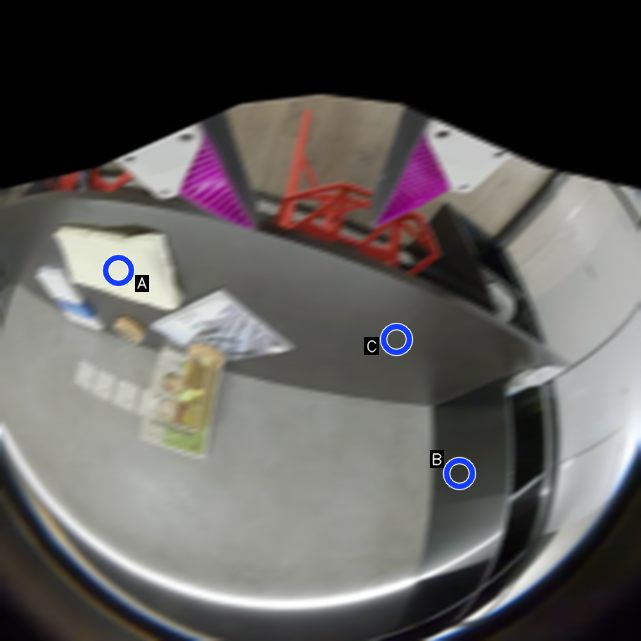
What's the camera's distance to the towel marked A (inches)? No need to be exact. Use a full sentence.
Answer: The distance between the lens and the towel marked A is 14 inches.
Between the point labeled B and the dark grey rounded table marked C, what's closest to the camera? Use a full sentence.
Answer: Comparing the point labeled B with the dark grey rounded table marked C, the nearer to the camera is the dark grey rounded table marked C.
